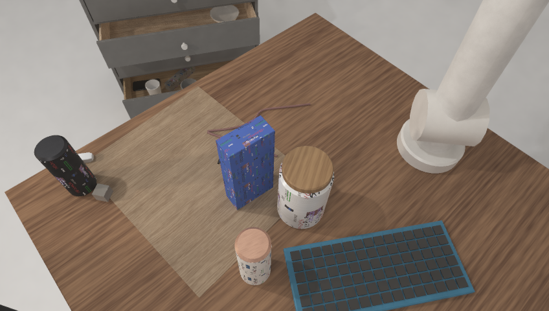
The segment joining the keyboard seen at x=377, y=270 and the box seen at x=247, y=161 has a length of 289 mm.
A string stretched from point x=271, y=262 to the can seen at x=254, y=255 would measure 140 mm.
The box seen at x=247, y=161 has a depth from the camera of 589 mm.
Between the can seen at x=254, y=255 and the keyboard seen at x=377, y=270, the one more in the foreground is the can.
